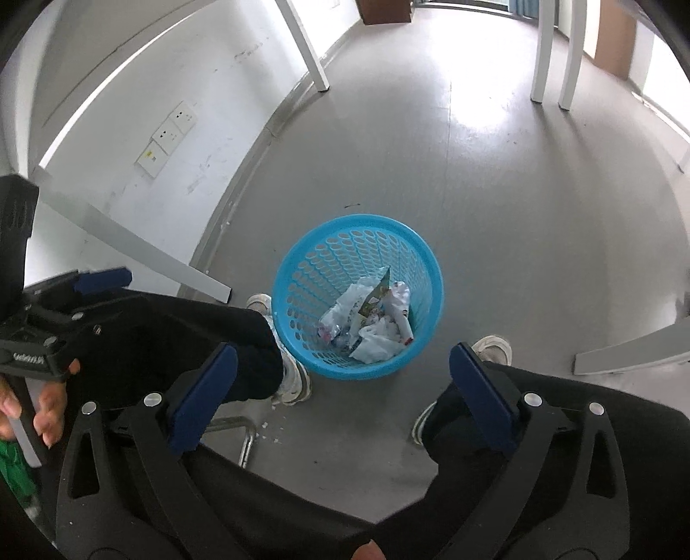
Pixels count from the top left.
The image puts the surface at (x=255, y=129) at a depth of 88 cm.
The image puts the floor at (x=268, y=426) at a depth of 55 cm.
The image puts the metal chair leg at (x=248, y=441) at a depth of 53 cm.
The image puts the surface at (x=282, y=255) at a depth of 73 cm.
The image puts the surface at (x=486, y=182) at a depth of 64 cm.
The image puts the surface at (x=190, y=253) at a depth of 74 cm.
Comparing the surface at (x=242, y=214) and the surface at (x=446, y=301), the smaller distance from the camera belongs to the surface at (x=446, y=301).
